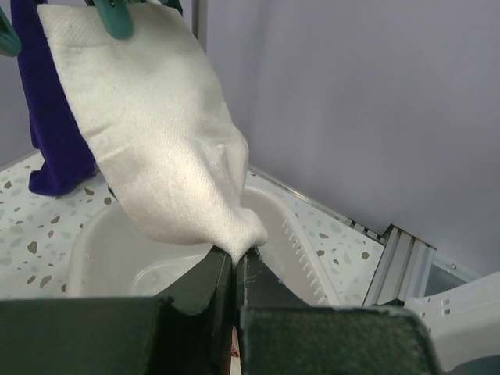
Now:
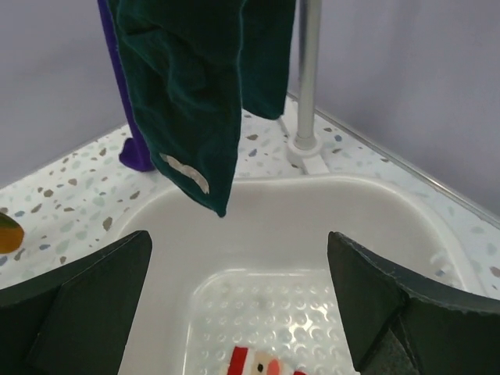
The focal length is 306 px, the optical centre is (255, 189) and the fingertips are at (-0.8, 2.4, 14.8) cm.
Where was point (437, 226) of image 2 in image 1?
[284, 207]
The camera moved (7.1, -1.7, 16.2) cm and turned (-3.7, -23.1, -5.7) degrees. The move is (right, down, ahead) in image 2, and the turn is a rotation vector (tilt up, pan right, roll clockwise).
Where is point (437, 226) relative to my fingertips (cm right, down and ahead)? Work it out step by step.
In image 1: (284, 207)
Lens distortion: small
With the camera's turn undone = (284, 207) rotated by (3.7, 23.1, 5.7) degrees = (420, 198)
Parallax in y = 198 − 226 = -28 px
Pixels from centre = 198 − 189 = 9 px
Depth = (focal length × move down − pixels from centre × move ahead) / parallax = (306 × (-1.7) − 9 × 16.2) / (-28) = (-520.2 − 145.8) / (-28) = -666 / (-28) = 23.8 cm
Right of the camera ≈ 14.4 cm
Down from the camera ≈ 2.9 cm
From the fingertips = (right, down, depth) − fingertips = (14.4, 2.9, 23.8) − (-0.8, 2.4, 14.8) = (15.2, 0.5, 9.0) cm
Would closing now pinch that exact spot? no
